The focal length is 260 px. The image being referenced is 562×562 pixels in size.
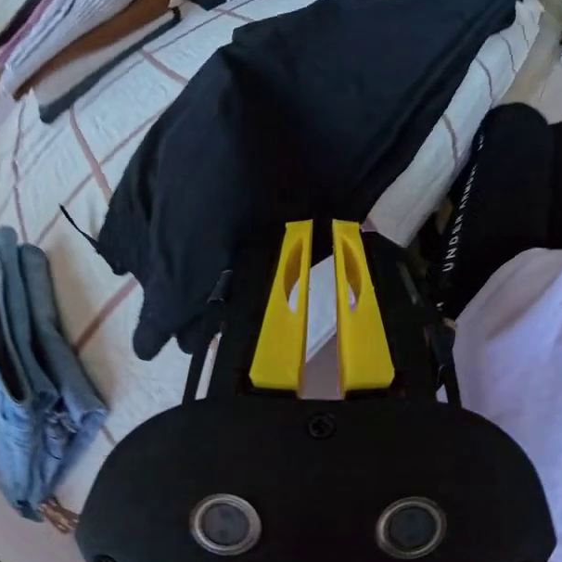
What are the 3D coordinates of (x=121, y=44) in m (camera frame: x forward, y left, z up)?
(0.383, 0.413, 0.531)

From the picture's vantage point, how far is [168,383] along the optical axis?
293mm

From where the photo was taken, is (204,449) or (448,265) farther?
(448,265)

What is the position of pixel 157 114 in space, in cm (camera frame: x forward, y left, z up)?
(36.8, 22.9, 27.8)

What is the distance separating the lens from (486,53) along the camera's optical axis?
1.000 feet

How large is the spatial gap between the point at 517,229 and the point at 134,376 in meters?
0.585

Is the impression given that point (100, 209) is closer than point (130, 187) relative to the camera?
No

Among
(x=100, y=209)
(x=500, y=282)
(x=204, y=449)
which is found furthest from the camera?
(x=100, y=209)

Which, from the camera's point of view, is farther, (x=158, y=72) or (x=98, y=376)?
(x=158, y=72)

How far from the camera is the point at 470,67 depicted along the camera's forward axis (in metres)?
0.301

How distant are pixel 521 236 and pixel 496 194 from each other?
0.088 meters

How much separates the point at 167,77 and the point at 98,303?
0.433 metres

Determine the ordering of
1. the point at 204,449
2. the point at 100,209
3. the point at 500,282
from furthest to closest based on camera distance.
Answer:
the point at 100,209
the point at 500,282
the point at 204,449

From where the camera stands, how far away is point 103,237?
30.6cm

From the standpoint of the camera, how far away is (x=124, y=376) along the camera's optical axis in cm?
29.9

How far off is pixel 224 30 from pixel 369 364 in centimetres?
67.3

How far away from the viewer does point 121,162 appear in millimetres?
363

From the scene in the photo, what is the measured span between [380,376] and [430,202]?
1.330ft

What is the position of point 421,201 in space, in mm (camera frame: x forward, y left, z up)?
(351, -218, 116)

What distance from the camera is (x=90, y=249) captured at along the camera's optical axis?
0.338 m

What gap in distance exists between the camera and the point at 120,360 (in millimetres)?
303

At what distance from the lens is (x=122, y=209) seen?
0.917ft

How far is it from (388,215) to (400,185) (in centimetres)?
4.6
